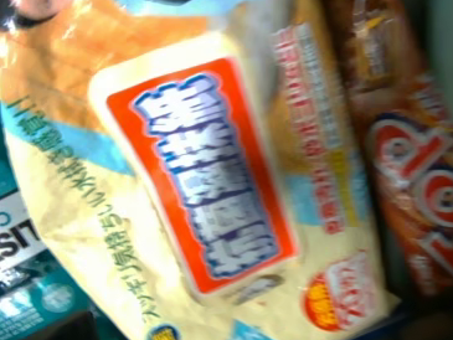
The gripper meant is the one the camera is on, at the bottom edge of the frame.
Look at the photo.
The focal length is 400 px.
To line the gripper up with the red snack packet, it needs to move five centimetres to the right.
